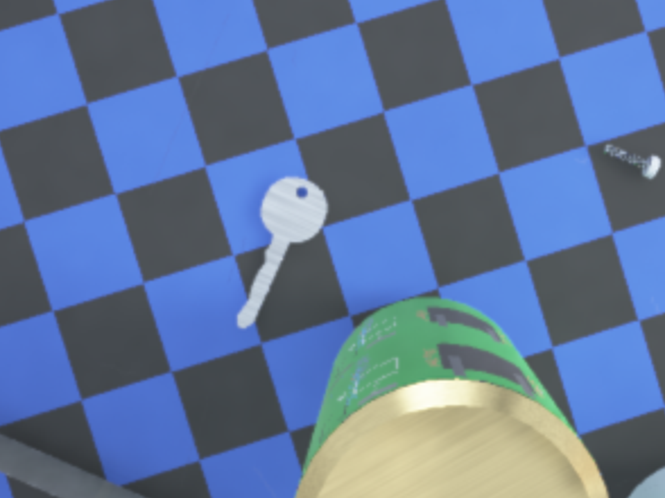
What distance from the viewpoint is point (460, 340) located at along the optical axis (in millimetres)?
217

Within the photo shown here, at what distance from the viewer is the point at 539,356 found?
29.3cm

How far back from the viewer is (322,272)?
295 millimetres

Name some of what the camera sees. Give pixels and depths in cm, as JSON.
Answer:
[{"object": "pen", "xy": [78, 487], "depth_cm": 29.7}, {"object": "key", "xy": [286, 229], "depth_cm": 29.1}, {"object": "bolt", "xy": [643, 164], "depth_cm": 28.0}]

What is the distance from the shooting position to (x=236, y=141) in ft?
0.961

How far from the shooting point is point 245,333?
0.980 ft

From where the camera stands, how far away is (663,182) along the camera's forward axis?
285 millimetres

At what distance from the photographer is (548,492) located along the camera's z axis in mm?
173
